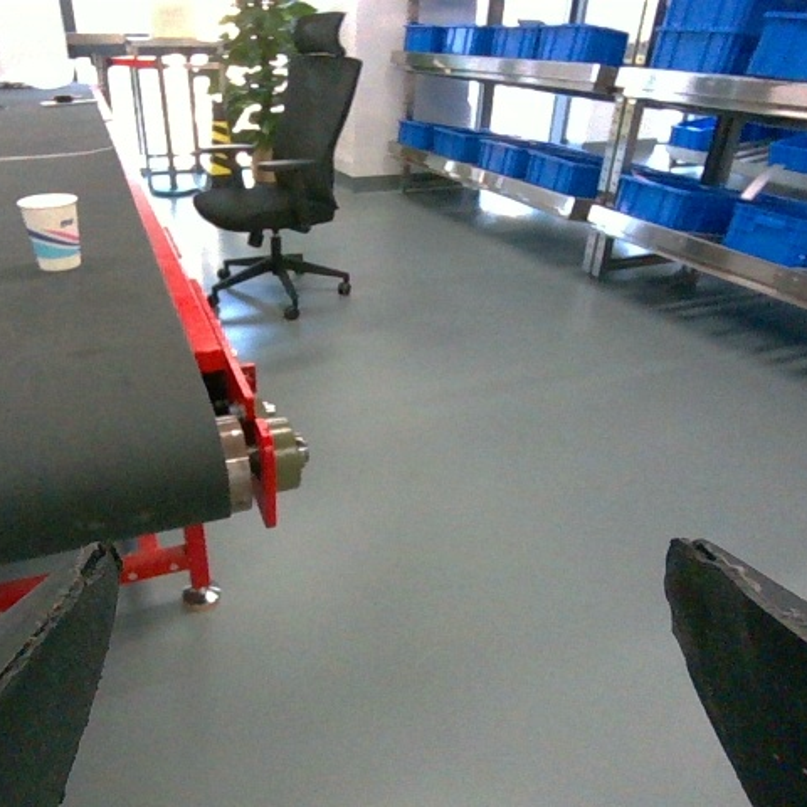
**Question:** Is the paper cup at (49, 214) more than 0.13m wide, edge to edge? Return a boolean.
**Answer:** false

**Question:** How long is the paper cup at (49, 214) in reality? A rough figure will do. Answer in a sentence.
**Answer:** Lengthwise, the paper cup at (49, 214) comes in at around 0.10m.

